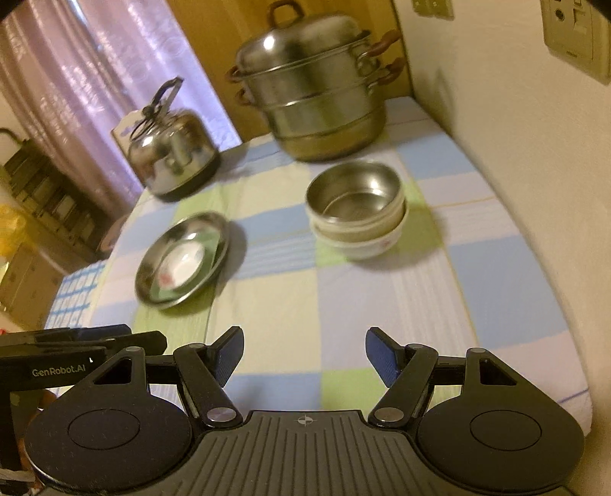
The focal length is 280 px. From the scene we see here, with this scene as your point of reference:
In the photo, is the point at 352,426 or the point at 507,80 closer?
the point at 352,426

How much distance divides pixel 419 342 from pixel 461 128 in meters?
0.402

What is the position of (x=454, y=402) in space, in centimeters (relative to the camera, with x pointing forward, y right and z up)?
(5.7, 3.7, -3.4)

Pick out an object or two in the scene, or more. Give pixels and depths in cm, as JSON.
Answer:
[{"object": "kettle", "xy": [172, 153], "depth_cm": 58.5}, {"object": "steamer pot", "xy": [316, 95], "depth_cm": 42.1}]

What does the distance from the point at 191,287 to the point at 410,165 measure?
0.427m

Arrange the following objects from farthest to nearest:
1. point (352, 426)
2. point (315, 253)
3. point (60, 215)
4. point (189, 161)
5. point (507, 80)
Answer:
point (60, 215)
point (189, 161)
point (315, 253)
point (507, 80)
point (352, 426)

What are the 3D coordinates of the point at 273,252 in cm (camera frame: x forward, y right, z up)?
(43.6, -4.5, 1.8)

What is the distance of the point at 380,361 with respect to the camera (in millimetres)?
111

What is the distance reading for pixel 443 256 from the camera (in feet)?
1.083

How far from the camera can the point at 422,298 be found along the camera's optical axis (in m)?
0.308

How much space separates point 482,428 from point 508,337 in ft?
0.875

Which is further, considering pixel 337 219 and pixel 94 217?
pixel 94 217

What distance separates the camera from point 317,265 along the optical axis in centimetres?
39.1

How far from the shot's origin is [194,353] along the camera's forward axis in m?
0.088

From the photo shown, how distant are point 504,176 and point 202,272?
1.630 ft

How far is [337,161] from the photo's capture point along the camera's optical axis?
533mm

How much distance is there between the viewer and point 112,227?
199.5 centimetres

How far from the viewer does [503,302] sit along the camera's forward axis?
0.264 meters
